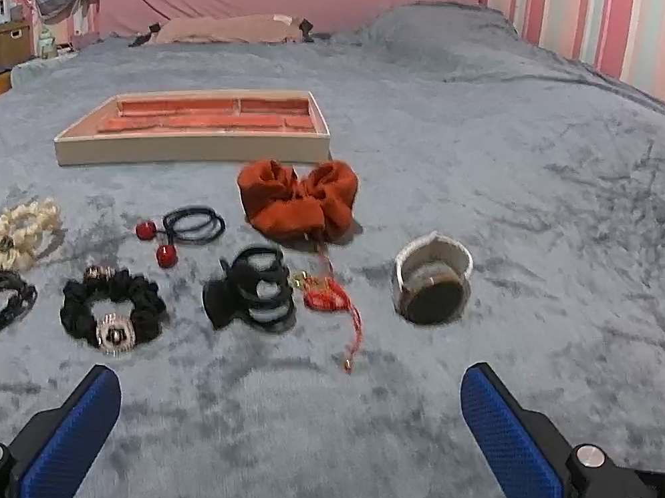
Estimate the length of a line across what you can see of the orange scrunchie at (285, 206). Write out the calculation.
Real size ≈ 9.0 cm
Edge pixels: (241, 200), (353, 201)
Size in pixels = √((353 - 241)² + (201 - 200)²) = 112 px
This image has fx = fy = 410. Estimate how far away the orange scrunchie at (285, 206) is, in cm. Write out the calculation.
Depth = focal length × real size / size in pixels = 410 × 9.0 / 112 = 32.9 cm
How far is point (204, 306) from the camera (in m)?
0.242
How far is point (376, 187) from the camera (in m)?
0.419
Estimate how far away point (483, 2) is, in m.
1.727
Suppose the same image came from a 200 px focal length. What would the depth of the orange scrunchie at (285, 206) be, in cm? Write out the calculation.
Depth = focal length × real size / size in pixels = 200 × 9.0 / 112 = 16.1 cm
